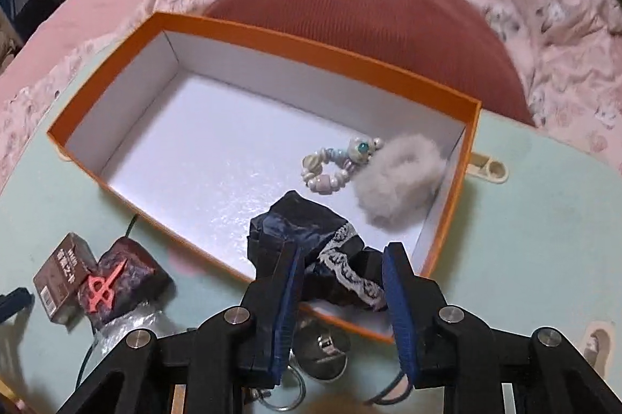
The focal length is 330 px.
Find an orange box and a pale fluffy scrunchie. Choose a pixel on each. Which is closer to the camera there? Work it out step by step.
Orange box: pixel (200, 118), depth: about 23.3 cm
Pale fluffy scrunchie: pixel (400, 180), depth: about 18.4 cm
Compare the depths: 18.4 < 23.3
Closer: pale fluffy scrunchie
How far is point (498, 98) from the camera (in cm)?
24.4
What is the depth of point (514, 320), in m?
0.162
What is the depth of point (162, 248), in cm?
18.2
